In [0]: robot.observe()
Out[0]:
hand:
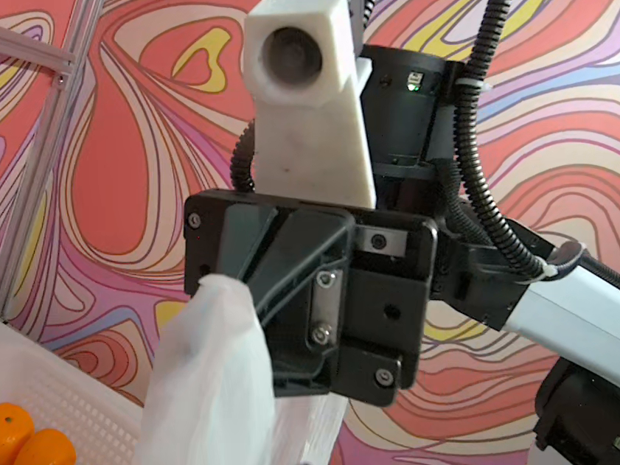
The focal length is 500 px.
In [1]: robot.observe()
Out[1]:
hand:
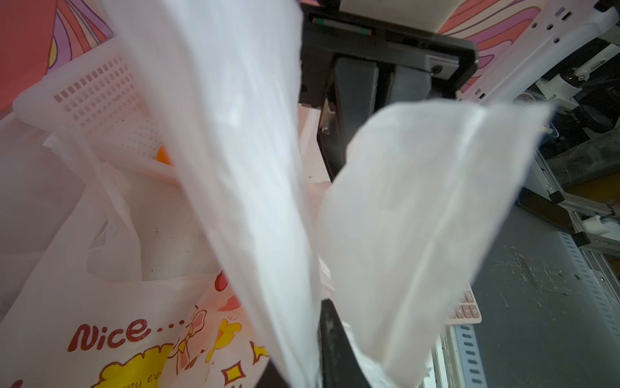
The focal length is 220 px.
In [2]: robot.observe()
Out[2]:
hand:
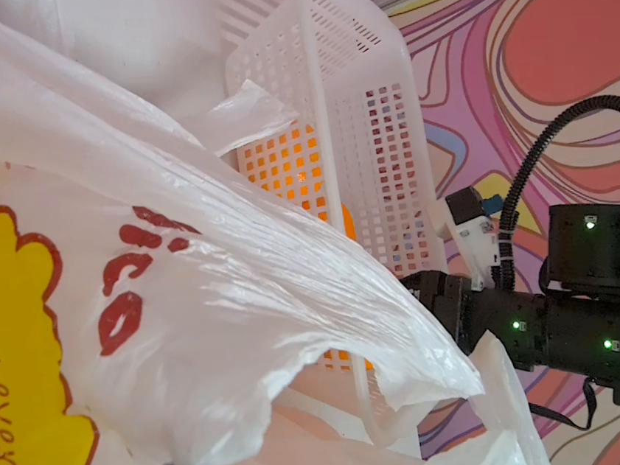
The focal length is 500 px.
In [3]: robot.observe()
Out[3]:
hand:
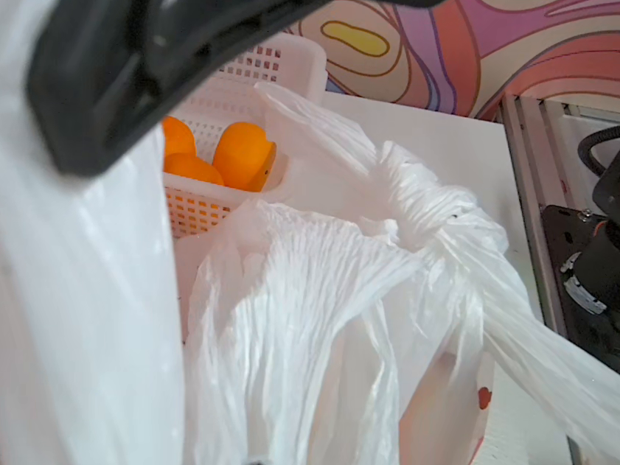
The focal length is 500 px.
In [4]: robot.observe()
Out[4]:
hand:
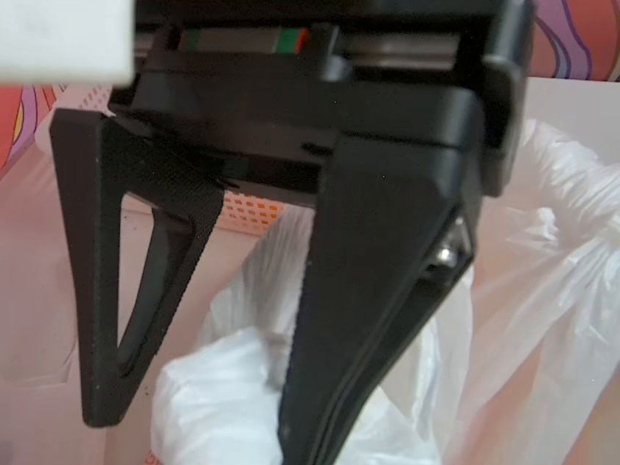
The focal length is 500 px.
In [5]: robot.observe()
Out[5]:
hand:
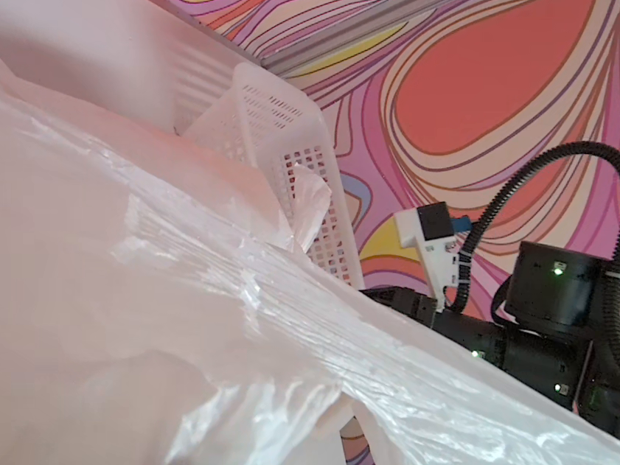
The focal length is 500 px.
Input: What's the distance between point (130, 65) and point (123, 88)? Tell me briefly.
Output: Looks like 1.3 inches.
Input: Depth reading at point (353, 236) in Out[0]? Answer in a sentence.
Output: It's 7.8 inches away.
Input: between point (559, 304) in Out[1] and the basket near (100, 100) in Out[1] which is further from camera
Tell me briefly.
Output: Farther: point (559, 304) in Out[1]
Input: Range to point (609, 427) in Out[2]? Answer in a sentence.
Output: The camera is 28.5 inches from point (609, 427) in Out[2].
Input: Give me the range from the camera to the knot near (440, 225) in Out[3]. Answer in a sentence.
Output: The knot near (440, 225) in Out[3] sits about 9.5 inches away.
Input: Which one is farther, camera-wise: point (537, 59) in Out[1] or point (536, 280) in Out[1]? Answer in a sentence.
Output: Point (536, 280) in Out[1] is farther.
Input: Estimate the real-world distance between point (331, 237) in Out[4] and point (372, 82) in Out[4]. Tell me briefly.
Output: Estimated: 1.1 inches.
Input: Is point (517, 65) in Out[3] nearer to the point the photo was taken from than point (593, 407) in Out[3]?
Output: no
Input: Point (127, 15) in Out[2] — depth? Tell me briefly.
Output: About 13.5 inches.
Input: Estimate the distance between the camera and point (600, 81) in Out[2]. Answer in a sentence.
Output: The depth is 28.7 inches.
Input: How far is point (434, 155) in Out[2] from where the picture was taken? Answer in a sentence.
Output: The camera is 32.0 inches from point (434, 155) in Out[2].
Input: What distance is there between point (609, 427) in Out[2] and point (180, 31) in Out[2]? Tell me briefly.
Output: Around 26.6 inches, point to point.
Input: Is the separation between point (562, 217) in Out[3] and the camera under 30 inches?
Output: yes
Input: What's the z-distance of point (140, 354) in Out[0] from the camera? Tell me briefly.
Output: 33.2 inches or so.
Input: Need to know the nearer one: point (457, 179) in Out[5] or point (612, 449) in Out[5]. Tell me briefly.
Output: Looks like point (612, 449) in Out[5].
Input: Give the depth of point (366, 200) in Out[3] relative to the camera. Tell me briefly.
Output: About 10.7 inches from the camera.
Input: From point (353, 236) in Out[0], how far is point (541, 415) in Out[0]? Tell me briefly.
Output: Roughly 14.5 inches in a straight line.
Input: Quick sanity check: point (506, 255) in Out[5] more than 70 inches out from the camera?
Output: no
